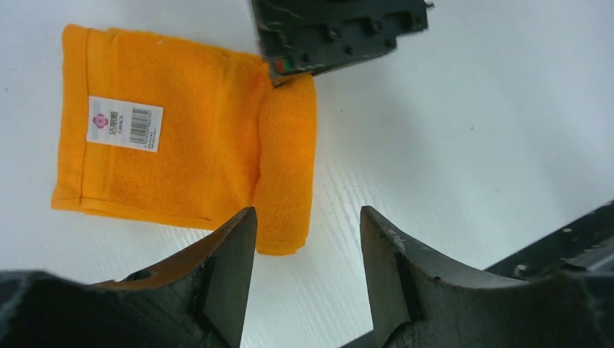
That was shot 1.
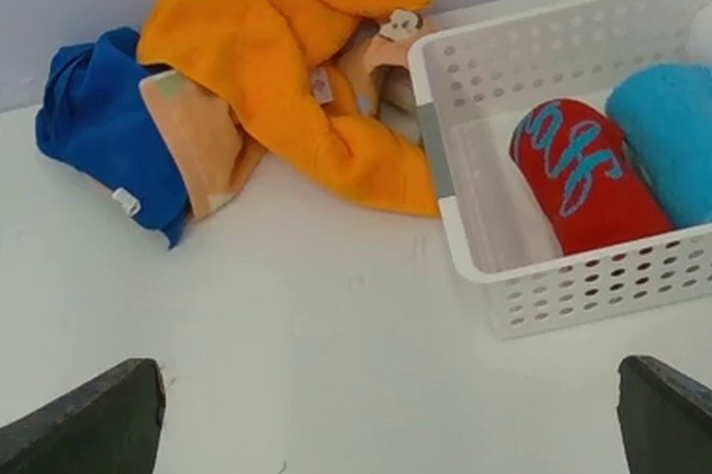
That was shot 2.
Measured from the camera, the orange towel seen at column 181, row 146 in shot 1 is 213 mm away.
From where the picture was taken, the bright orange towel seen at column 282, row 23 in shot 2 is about 601 mm away.
